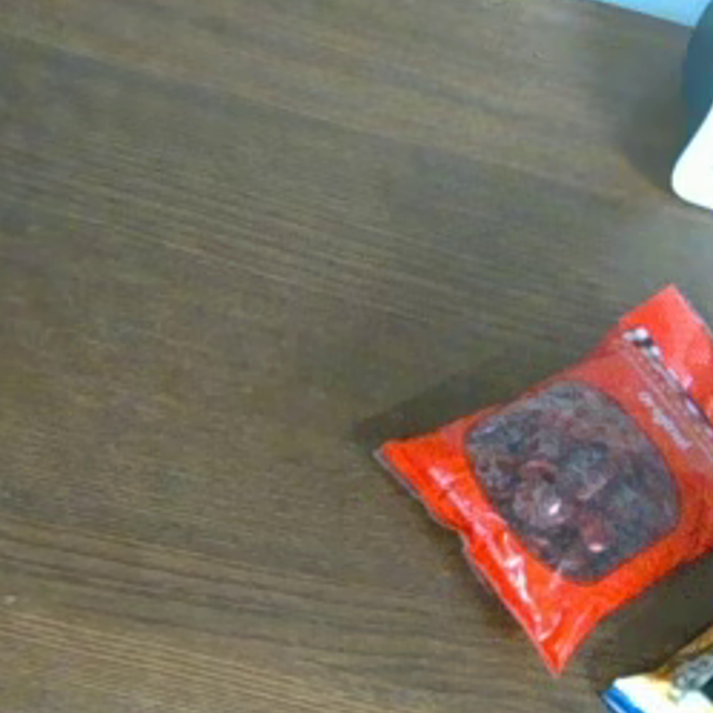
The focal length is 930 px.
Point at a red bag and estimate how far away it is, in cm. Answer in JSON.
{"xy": [591, 482], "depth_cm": 38.1}
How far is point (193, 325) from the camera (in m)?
0.42
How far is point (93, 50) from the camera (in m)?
0.47
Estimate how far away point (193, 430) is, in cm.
40.0
